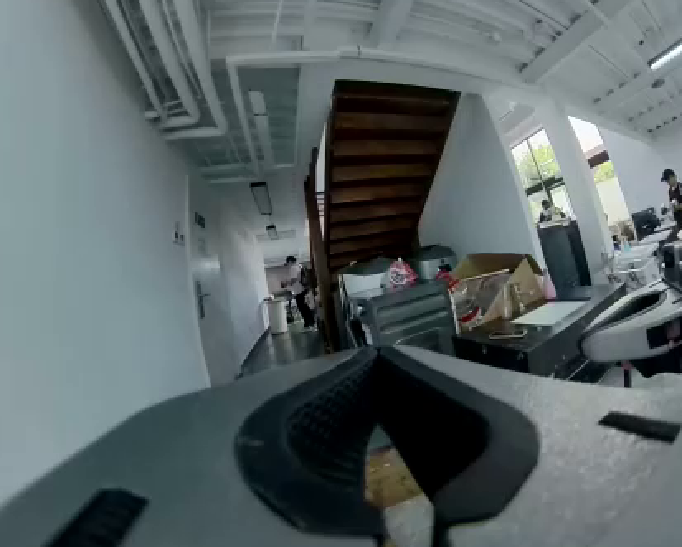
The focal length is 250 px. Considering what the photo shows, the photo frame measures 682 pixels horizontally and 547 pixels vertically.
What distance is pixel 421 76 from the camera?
1.479 meters

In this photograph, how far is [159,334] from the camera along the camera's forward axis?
4.753 ft

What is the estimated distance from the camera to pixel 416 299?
1.381 metres

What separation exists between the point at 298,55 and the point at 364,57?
45.2 cm

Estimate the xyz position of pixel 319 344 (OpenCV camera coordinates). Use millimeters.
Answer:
(-354, 1155, 4099)

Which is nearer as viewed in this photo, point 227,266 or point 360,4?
point 360,4

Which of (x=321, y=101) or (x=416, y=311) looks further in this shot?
(x=321, y=101)

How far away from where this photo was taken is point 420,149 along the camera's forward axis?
2314 millimetres

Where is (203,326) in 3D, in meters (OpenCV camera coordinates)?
(-1.266, 0.516, 2.238)

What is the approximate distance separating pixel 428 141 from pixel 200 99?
2.196 metres

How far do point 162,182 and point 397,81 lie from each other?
197.0 centimetres

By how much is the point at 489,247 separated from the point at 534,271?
83.7 centimetres

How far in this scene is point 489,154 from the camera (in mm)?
1825

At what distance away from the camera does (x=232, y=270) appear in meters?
3.626

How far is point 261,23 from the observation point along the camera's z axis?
1134 millimetres

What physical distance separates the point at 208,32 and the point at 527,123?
3.169m

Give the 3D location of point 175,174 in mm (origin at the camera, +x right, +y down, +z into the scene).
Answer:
(-1440, -787, 1859)

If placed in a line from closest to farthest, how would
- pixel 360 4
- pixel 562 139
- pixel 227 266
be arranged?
1. pixel 360 4
2. pixel 562 139
3. pixel 227 266

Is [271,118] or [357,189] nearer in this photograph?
[271,118]

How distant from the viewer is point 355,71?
140.9cm

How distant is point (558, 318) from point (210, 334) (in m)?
2.745

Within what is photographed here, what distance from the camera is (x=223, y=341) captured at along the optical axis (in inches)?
107.80

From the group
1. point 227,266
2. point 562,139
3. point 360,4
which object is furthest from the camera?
point 227,266
